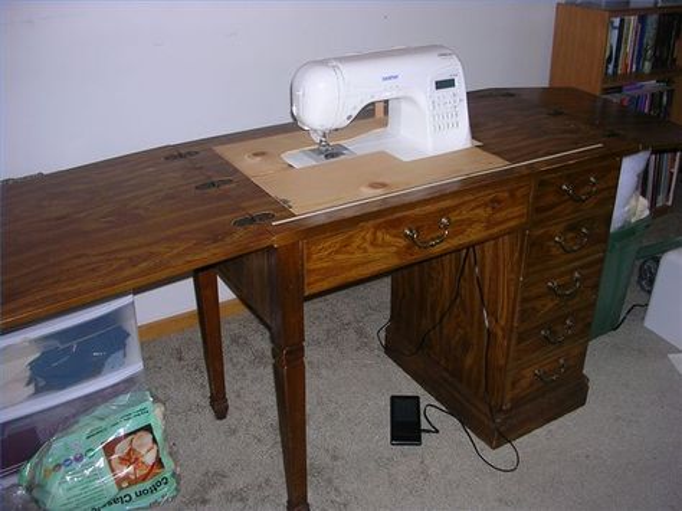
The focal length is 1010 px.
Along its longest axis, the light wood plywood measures 0.66 m.
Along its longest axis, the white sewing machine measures 0.41 m.
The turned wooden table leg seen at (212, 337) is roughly 0.05 m across.
